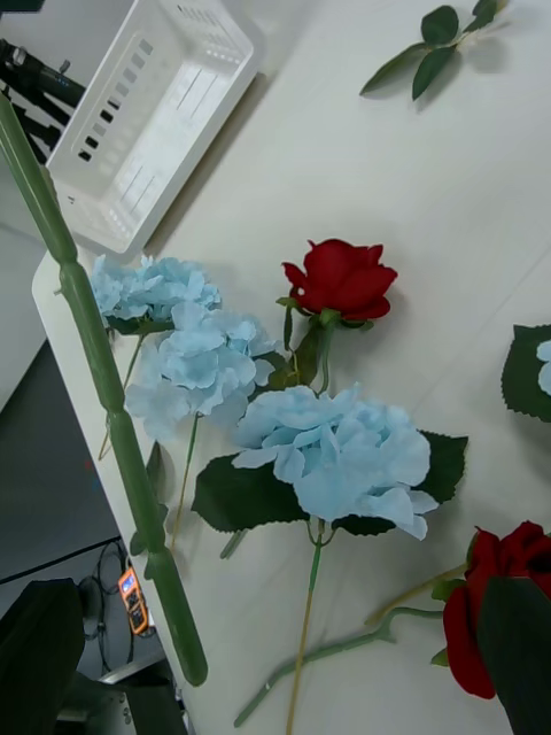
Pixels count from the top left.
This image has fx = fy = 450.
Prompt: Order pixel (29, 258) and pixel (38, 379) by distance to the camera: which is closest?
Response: pixel (29, 258)

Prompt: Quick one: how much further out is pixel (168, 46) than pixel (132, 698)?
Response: 19.4 centimeters

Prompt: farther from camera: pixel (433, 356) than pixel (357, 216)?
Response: no

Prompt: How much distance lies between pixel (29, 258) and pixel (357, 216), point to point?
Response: 234.3 centimeters

